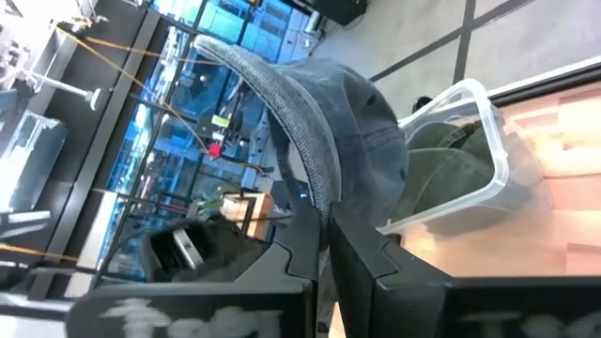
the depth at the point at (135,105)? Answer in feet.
About 13.2ft.
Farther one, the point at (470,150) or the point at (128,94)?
The point at (128,94), by depth.
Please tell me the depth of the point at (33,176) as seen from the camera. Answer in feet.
That's 11.0ft.
